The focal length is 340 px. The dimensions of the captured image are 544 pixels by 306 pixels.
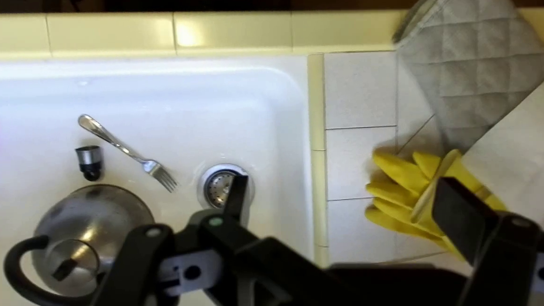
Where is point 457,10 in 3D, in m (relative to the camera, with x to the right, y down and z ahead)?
(0.217, -0.167, 0.401)

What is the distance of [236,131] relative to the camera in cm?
64.9

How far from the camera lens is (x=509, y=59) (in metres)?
0.417

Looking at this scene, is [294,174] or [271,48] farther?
[294,174]

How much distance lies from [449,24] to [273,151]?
349mm

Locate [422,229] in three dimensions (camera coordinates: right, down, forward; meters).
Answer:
(0.195, 0.100, 0.446)

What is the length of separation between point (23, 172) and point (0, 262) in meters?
0.185

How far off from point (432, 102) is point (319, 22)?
0.179 metres

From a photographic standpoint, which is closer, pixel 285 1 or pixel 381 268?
pixel 381 268

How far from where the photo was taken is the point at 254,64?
1.473 feet

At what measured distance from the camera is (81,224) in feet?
1.821

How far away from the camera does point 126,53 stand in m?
0.428

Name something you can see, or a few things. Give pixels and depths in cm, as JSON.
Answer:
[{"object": "broad white sink", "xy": [160, 96], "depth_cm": 61.9}, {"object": "slim silver fork", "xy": [123, 147], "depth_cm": 63.9}]

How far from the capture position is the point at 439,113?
0.447 meters

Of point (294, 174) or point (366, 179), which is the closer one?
point (366, 179)

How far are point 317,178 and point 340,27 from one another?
7.68 inches

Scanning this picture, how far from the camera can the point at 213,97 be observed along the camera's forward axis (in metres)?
0.627

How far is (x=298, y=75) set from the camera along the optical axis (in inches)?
17.58
